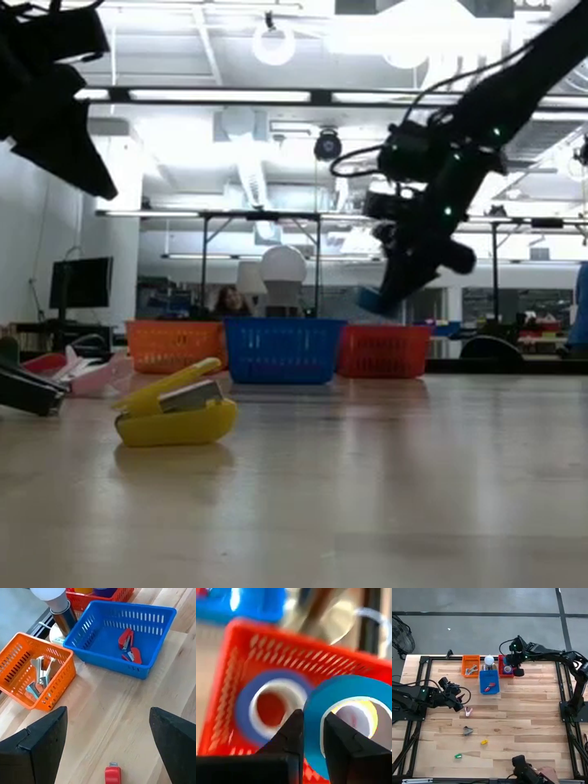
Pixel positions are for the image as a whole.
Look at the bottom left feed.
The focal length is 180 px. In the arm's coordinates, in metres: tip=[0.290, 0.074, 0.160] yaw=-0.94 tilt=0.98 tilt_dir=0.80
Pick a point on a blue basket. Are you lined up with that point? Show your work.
Blue basket: pixel (122, 634)
Where the gripper would land, going straight down: (130, 766)
Error right in the image ≈ 0.014 m (as if seen from straight overhead; perspective puts the point's pixel left of the landing spot)
Error up in the image ≈ 0.220 m
Image right, in the arm's axes = (cos(yaw), sin(yaw)) = (cos(-0.94), sin(-0.94)) = (0.590, -0.808)
Image up, in the arm's axes = (-sin(yaw), cos(yaw)) = (0.808, 0.590)
Move = error right * image right + error up * image up = 0.014 * (0.590, -0.808) + 0.220 * (0.808, 0.590) = (0.186, 0.118) m
Goal = tip + move = (0.290, 0.074) + (0.186, 0.118) = (0.476, 0.192) m
Length of the move = sqrt(0.186^2 + 0.118^2) = 0.220 m
Lined up (within 0.02 m)? 0.220 >= 0.02, so no
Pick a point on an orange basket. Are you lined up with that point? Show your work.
Orange basket: pixel (29, 669)
Where the gripper would land, going straight down: (130, 766)
Error right in the image ≈ -0.184 m
Error up in the image ≈ 0.194 m
Image right, in the arm's axes = (cos(yaw), sin(yaw)) = (cos(-0.94), sin(-0.94)) = (0.590, -0.808)
Image up, in the arm's axes = (-sin(yaw), cos(yaw)) = (0.808, 0.590)
Move = error right * image right + error up * image up = -0.184 * (0.590, -0.808) + 0.194 * (0.808, 0.590) = (0.048, 0.263) m
Goal = tip + move = (0.290, 0.074) + (0.048, 0.263) = (0.338, 0.337) m
Length of the move = sqrt(0.048^2 + 0.263^2) = 0.267 m
Lined up (within 0.02 m)? 0.267 >= 0.02, so no
